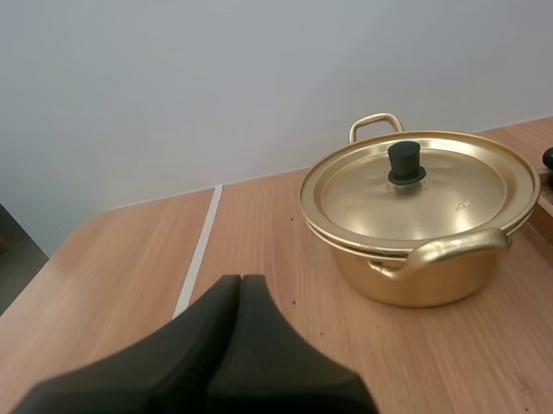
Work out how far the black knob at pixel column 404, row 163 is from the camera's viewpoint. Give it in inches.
9.9
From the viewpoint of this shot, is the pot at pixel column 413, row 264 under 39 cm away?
Yep
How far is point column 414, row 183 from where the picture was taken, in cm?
25.5
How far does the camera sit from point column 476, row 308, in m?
0.245
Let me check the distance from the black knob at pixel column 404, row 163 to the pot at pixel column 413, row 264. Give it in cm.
8.7
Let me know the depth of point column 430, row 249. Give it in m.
0.182
